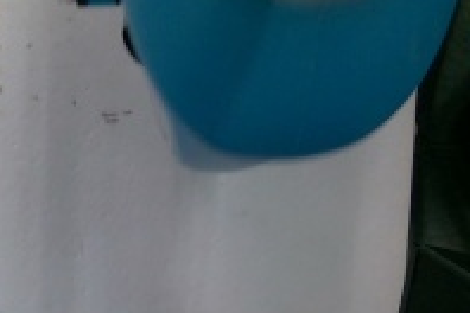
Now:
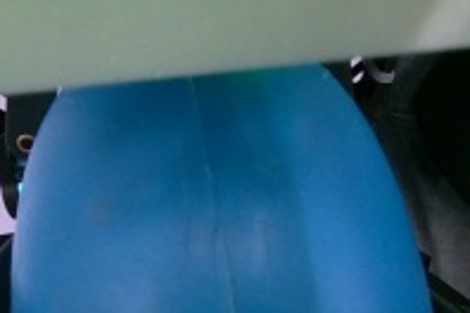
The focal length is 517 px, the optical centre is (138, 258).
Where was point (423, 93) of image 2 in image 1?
[464, 121]
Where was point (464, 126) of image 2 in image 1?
out of view
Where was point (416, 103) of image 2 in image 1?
[457, 131]
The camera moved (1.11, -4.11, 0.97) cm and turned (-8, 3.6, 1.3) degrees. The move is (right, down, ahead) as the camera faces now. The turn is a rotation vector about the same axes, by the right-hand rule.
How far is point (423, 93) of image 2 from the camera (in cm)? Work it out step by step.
Same point in image 1: (464, 121)
Lens distortion: small
Corrected for the turn = (464, 121) rotated by (8, -3.6, -1.3) degrees = (431, 40)
Parallax in y = 40 - 93 = -53 px
Pixels from centre = 40 - 258 = -218 px
Depth = (focal length * move down - pixels from centre * move ahead) / parallax = (517 * (-4.11) - (-218) * 0.97) / (-53) = (-2124.87 - (-211.46)) / (-53) = -1913.41 / (-53) = 36.1 cm
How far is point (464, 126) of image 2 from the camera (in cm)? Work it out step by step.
Same point in image 1: out of view, so can't triangulate
Depth ~ 33.5 cm
